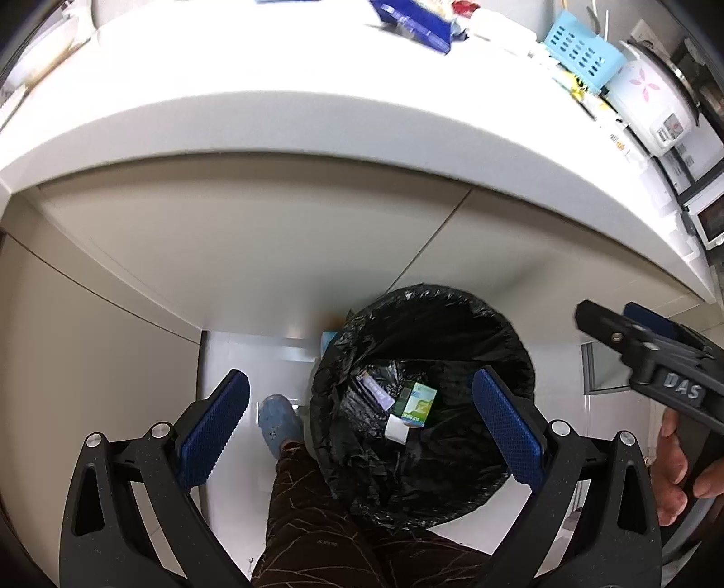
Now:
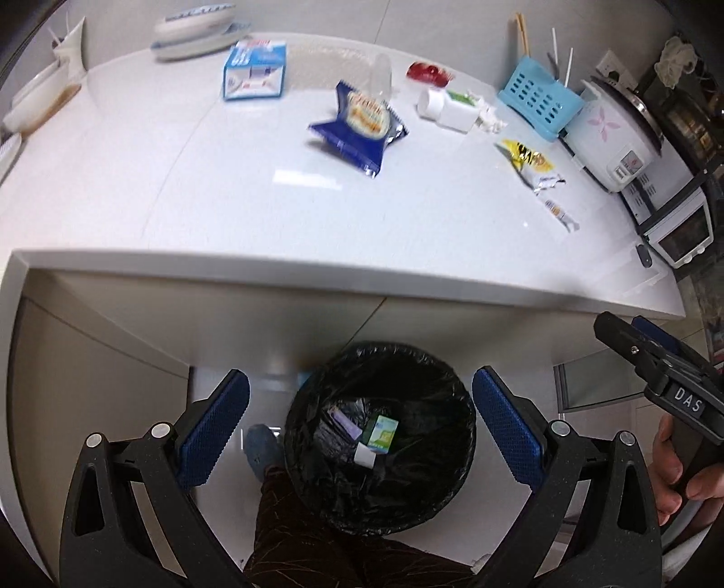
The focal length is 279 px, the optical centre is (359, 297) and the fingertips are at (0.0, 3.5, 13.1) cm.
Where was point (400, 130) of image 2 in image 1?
[461, 31]
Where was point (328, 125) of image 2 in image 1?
[390, 2]
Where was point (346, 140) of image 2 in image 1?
[411, 16]
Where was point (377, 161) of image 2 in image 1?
[447, 42]
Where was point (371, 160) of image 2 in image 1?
[440, 39]
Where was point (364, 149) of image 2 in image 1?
[432, 27]
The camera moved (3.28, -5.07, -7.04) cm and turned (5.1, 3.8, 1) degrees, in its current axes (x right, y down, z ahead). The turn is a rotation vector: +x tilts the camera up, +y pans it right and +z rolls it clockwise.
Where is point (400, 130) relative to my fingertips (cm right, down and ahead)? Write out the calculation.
In image 1: (461, 31)
Lens distortion: too large to triangulate
Depth ≈ 23.7 cm
Right of the camera ≈ 4.0 cm
Down from the camera ≈ -16.5 cm
Offset = (right, down, depth) - fingertips = (4.0, -16.5, 23.7) - (0.0, 3.5, 13.1) = (4.0, -20.0, 10.6) cm
Is that point where the fingertips would close? no
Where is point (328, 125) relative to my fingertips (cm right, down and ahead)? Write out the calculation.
In image 1: (390, 2)
Lens distortion: too large to triangulate
Depth ≈ 18.9 cm
Right of the camera ≈ -2.5 cm
Down from the camera ≈ -13.6 cm
Offset = (right, down, depth) - fingertips = (-2.5, -13.6, 18.9) - (0.0, 3.5, 13.1) = (-2.5, -17.1, 5.8) cm
Is that point where the fingertips would close? no
